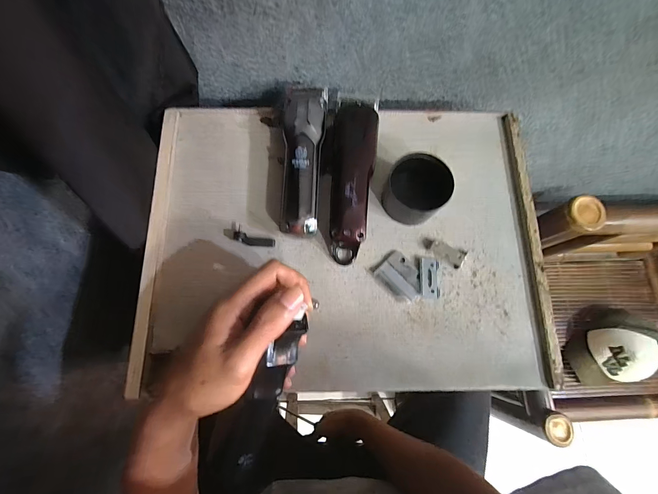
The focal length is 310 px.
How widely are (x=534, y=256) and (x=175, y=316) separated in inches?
14.22

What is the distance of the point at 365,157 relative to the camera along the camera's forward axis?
31.0 cm

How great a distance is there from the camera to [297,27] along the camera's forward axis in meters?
0.305

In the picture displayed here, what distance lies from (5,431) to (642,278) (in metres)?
1.335

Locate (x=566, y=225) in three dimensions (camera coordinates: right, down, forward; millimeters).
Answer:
(462, -42, 612)

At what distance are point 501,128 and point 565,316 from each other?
0.775 metres

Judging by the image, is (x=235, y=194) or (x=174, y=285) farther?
(x=235, y=194)

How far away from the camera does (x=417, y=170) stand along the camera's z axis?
13.08 inches

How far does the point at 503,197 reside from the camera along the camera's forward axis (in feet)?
1.124

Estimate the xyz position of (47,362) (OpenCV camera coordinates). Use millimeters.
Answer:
(-293, 120, 327)

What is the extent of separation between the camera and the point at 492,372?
0.303 metres

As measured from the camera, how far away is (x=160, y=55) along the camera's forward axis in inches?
10.18

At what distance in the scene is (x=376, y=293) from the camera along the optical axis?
31.6 cm

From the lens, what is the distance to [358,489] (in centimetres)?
48.6

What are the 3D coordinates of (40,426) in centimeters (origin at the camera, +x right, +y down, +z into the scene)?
(-29.4, 18.3, 32.0)

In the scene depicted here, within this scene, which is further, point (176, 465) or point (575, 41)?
point (575, 41)

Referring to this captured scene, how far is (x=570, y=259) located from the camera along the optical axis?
909 millimetres

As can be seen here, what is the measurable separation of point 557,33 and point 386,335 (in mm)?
346

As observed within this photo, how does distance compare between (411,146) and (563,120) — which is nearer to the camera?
(411,146)

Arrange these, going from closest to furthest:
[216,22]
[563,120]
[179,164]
1. [216,22]
2. [179,164]
3. [563,120]

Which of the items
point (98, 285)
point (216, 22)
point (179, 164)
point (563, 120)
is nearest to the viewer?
point (216, 22)

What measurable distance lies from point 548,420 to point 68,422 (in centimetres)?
87.6

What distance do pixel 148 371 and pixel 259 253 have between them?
0.478 ft
